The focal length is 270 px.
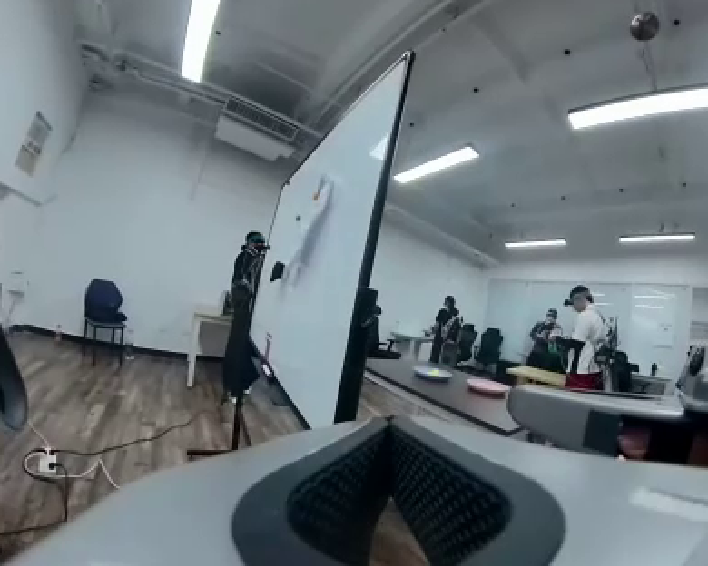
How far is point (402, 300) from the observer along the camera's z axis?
17.329ft

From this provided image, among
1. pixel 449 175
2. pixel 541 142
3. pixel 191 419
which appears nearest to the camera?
pixel 191 419

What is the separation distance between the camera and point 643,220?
12.244ft

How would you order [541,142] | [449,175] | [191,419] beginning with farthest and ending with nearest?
[449,175], [541,142], [191,419]

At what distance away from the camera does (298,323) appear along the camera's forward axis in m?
0.755

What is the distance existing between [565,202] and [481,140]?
2.443m

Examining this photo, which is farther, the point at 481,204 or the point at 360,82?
the point at 481,204

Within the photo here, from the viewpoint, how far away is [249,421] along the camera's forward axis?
219.2 centimetres

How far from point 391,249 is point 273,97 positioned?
3176 mm

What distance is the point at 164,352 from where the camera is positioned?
3.295 m

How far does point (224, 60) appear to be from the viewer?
2.621 meters

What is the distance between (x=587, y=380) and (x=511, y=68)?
10.563 ft

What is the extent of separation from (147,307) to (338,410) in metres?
3.789

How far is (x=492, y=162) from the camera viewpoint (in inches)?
153.78

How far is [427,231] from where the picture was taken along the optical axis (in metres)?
5.615

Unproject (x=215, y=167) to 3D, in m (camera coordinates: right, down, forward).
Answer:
(-1.982, -1.611, 3.581)

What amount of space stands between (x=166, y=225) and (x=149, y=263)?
1.736 ft

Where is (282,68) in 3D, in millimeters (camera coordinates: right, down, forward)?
(-891, -2472, 2703)

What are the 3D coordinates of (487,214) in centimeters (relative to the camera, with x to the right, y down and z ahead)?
(304.4, -160.0, 575.1)

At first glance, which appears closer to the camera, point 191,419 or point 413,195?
point 191,419

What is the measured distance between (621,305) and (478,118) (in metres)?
4.508

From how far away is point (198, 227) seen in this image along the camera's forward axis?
138.80 inches
